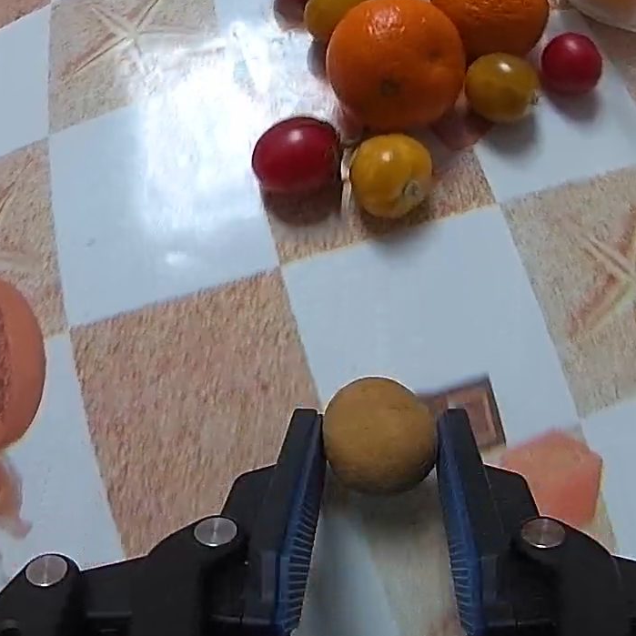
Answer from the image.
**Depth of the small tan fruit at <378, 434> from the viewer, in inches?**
4.3

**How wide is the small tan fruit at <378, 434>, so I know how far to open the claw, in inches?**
0.9

